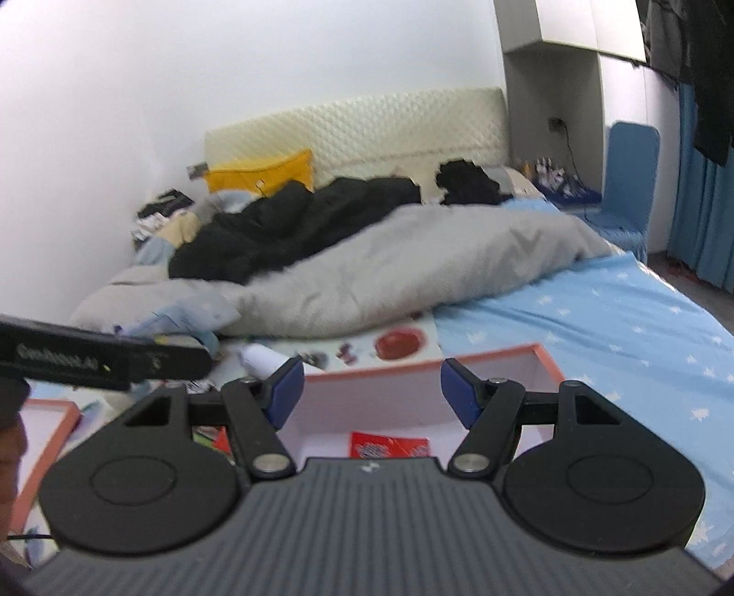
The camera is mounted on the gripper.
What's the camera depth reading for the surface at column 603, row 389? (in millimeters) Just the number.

412

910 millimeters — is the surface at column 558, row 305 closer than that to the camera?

Yep

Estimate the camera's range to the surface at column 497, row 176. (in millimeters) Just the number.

1454

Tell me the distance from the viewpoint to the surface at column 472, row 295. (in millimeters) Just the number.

671

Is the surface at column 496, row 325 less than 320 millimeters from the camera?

Nope

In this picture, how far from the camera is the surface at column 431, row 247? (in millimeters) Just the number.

734

